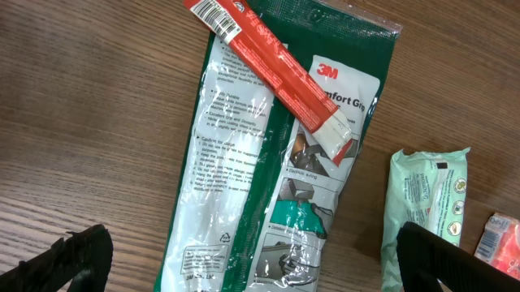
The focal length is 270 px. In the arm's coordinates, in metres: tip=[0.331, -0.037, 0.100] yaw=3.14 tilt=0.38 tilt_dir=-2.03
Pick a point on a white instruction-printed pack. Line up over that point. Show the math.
White instruction-printed pack: pixel (262, 182)
Spot straight below the gripper: (235, 176)
Offset right in the image ≈ 0.021 m
Offset up in the image ≈ -0.006 m
Image right, in the arm's axes = (cos(yaw), sin(yaw)) = (cos(3.14), sin(3.14)) = (-1.000, 0.002)
Image up, in the arm's axes = (-sin(yaw), cos(yaw)) = (-0.002, -1.000)
Move = offset right · image right + offset up · image up = 0.021 · (-1.000, 0.002) + (-0.006) · (-0.002, -1.000) = (-0.021, 0.006) m
New position = tip + move = (0.331, -0.037) + (-0.021, 0.006) = (0.310, -0.031) m
Length of the move = √((-0.021)² + 0.006²) = 0.022 m
Already lined up (within 0.02 m)? 0.022 ≥ 0.02, so no
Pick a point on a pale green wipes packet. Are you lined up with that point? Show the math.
Pale green wipes packet: pixel (428, 174)
Spot straight below the gripper: (235, 176)
Offset right in the image ≈ 0.151 m
Offset up in the image ≈ -0.001 m
Image right, in the arm's axes = (cos(yaw), sin(yaw)) = (cos(3.14), sin(3.14)) = (-1.000, 0.002)
Image up, in the arm's axes = (-sin(yaw), cos(yaw)) = (-0.002, -1.000)
Move = offset right · image right + offset up · image up = 0.151 · (-1.000, 0.002) + (-0.001) · (-0.002, -1.000) = (-0.151, 0.001) m
New position = tip + move = (0.331, -0.037) + (-0.151, 0.001) = (0.180, -0.036) m
Length of the move = √((-0.151)² + 0.001²) = 0.151 m
Lined up (within 0.02 m)? 0.151 ≥ 0.02, so no
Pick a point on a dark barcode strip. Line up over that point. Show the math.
Dark barcode strip: pixel (215, 20)
Spot straight below the gripper: (235, 176)
Offset right in the image ≈ -0.013 m
Offset up in the image ≈ 0.105 m
Image right, in the arm's axes = (cos(yaw), sin(yaw)) = (cos(3.14), sin(3.14)) = (-1.000, 0.002)
Image up, in the arm's axes = (-sin(yaw), cos(yaw)) = (-0.002, -1.000)
Move = offset right · image right + offset up · image up = -0.013 · (-1.000, 0.002) + 0.105 · (-0.002, -1.000) = (0.013, -0.105) m
New position = tip + move = (0.331, -0.037) + (0.013, -0.105) = (0.344, -0.142) m
Length of the move = √(0.013² + (-0.105)²) = 0.106 m
Already lined up (within 0.02 m)? 0.106 ≥ 0.02, so no
